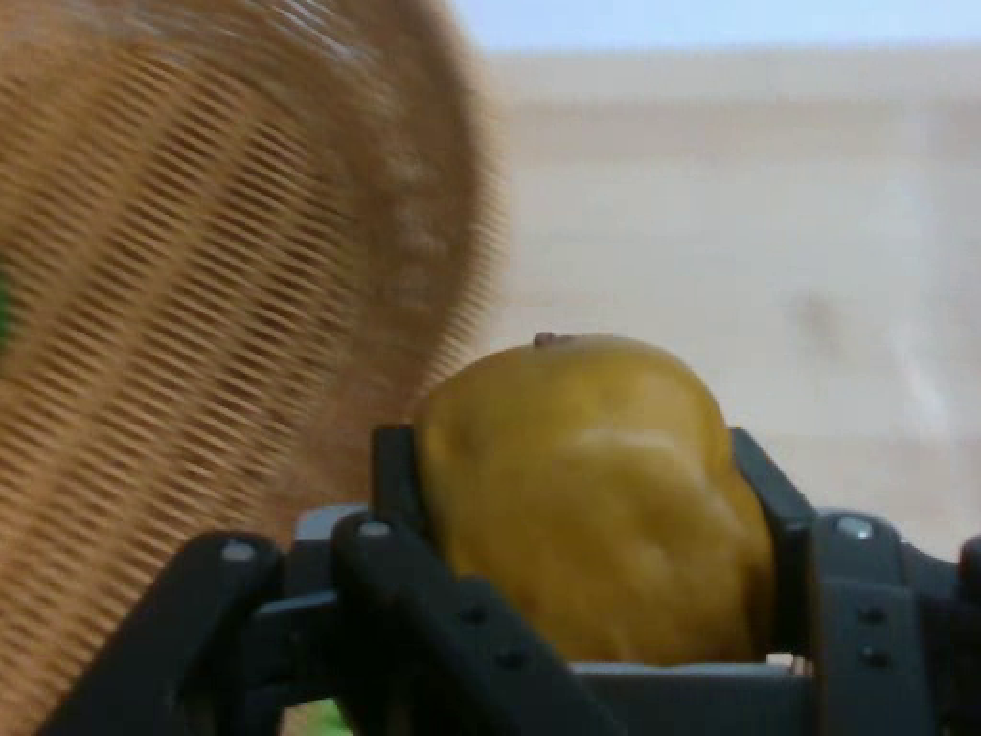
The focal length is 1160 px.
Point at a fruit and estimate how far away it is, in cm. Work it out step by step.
Pixel: (594, 499)
Edges: (429, 510), (752, 492)
Size in pixels = sqrt((752 - 429)**2 + (510 - 492)**2) = 324 px
Physical size ~ 4.2 cm
Depth = focal length * physical size / size in pixels = 1160 * 4.2 / 324 = 15.0 cm
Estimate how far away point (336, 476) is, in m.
0.370
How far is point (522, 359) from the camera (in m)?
0.170
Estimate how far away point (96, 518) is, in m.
0.375
